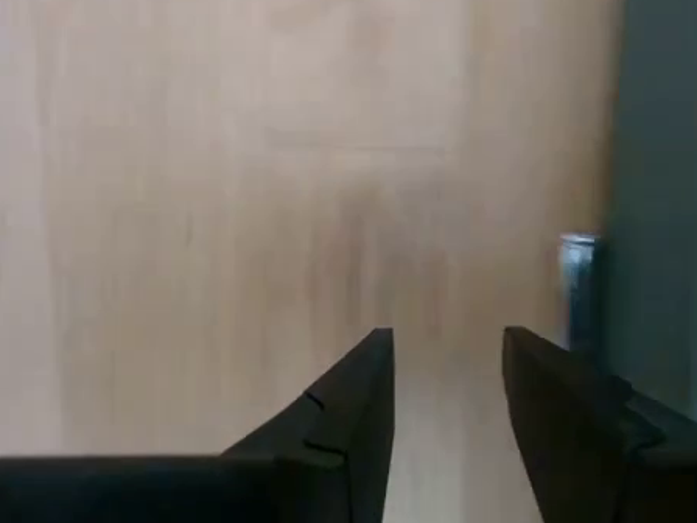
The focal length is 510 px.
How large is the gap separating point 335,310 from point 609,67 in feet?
0.284

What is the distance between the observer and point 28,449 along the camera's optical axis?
11.2cm

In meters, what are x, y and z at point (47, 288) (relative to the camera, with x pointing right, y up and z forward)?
(-0.062, -0.006, 0.109)

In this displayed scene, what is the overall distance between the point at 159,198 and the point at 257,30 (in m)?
0.041

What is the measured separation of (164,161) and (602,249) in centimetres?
9.9

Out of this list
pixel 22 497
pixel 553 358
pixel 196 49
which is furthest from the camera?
pixel 196 49

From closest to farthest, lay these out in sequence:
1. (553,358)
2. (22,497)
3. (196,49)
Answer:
1. (22,497)
2. (553,358)
3. (196,49)

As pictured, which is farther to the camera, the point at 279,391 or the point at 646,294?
the point at 279,391

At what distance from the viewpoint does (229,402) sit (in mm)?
115

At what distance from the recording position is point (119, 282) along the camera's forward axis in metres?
0.110

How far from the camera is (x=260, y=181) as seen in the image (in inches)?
4.36

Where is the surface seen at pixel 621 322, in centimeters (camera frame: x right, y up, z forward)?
(5.9, -1.3, 10.3)

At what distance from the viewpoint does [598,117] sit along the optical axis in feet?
0.378

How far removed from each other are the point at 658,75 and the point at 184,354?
11.7 cm

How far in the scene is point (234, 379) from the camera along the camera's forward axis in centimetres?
11.5

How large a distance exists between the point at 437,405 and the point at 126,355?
7.0 cm

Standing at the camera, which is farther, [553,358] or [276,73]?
[276,73]

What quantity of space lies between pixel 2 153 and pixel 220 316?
0.053 metres

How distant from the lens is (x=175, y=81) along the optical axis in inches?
4.22

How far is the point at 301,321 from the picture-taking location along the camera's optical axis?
0.376 ft

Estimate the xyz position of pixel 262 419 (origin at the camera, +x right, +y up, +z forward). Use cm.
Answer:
(-1.9, -3.6, 11.6)

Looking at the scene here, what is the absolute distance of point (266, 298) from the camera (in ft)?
0.372

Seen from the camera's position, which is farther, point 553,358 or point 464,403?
point 464,403
